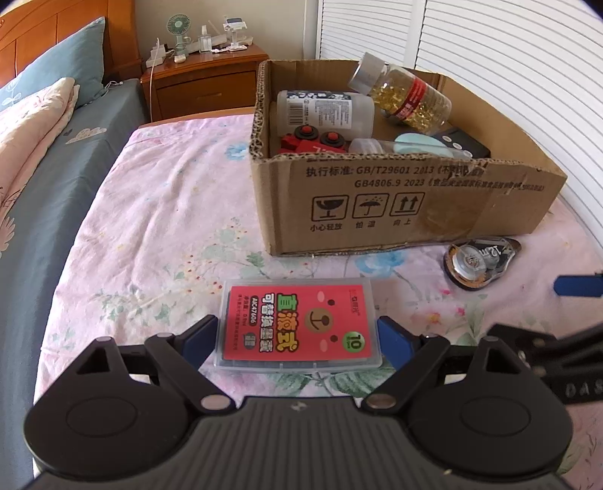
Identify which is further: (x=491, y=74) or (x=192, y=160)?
(x=491, y=74)

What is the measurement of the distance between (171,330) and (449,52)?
2.390 feet

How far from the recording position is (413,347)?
3.93 inches

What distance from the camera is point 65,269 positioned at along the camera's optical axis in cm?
17.4

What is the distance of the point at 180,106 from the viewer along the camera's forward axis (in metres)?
0.87

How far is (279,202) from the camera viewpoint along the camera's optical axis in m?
0.15

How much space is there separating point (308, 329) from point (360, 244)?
0.226ft

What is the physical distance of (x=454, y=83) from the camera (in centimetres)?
27.8

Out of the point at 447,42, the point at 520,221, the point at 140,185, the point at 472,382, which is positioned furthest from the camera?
the point at 447,42

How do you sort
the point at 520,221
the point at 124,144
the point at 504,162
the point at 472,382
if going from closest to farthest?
1. the point at 472,382
2. the point at 504,162
3. the point at 520,221
4. the point at 124,144

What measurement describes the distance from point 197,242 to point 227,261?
3.1 centimetres

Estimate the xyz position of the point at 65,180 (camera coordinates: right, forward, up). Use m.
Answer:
(-0.463, 0.403, 0.145)

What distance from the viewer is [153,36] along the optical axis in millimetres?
825

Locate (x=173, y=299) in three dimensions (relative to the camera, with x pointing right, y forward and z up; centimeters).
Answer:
(-7.8, 16.3, -2.9)

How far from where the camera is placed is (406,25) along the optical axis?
544 mm

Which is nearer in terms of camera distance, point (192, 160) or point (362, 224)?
point (362, 224)

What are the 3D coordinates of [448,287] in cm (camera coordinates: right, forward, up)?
(10.3, 17.1, -2.4)

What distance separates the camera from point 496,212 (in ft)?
0.55

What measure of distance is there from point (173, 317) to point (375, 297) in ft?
0.41

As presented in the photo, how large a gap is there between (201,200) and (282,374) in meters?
0.15

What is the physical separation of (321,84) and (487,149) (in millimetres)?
215

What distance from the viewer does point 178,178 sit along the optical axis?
241 mm

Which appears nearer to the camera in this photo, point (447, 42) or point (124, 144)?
point (447, 42)
